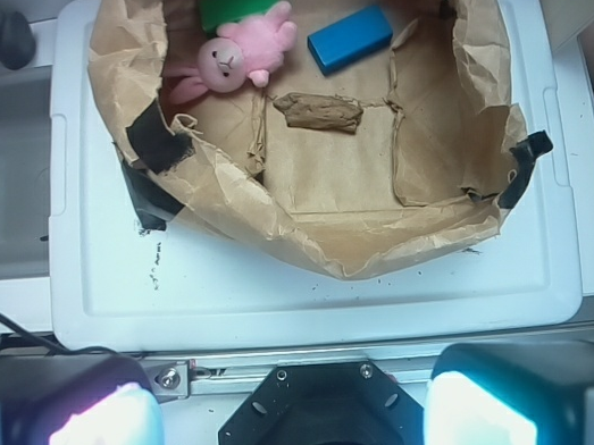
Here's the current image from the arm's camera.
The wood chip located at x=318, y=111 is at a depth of 29.4 centimetres.
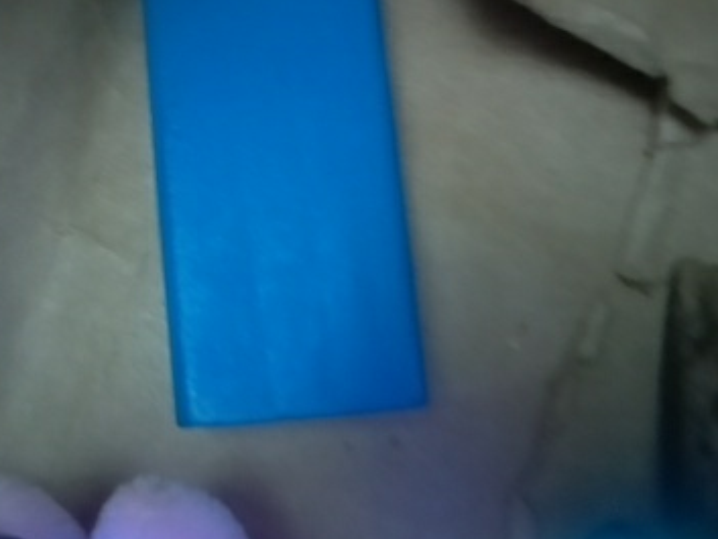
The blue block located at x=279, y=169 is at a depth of 8.1 centimetres.
